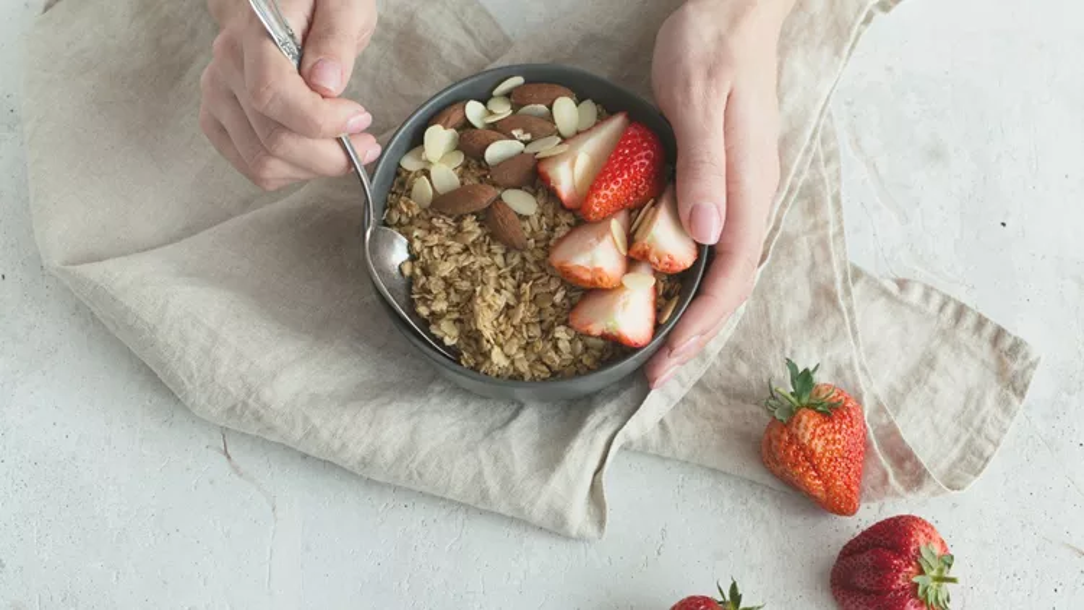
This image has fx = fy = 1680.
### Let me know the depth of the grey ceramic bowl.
68.5cm

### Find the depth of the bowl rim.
64.3cm

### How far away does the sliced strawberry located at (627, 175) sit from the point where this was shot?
64.3cm

